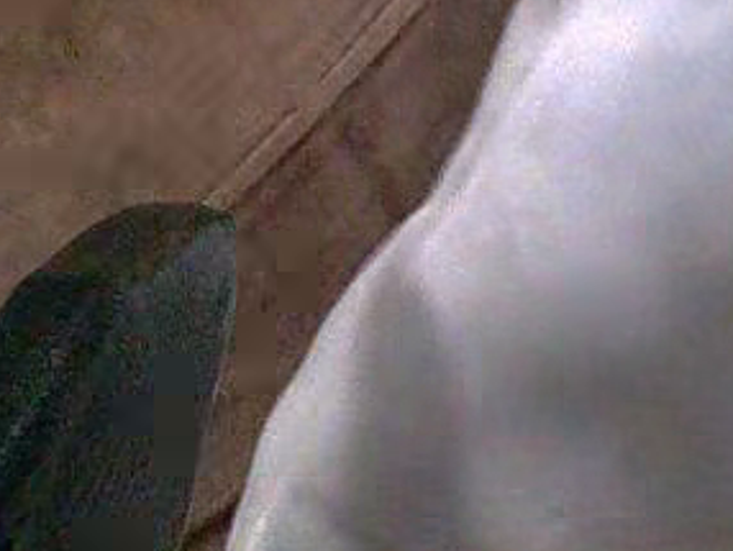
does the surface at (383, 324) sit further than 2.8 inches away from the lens yes
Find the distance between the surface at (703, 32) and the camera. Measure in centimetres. 15.3
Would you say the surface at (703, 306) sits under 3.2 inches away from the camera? no
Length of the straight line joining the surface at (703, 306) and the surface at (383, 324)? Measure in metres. 0.051
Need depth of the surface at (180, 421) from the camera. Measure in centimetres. 9.3
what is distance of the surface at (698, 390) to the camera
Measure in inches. 6.6
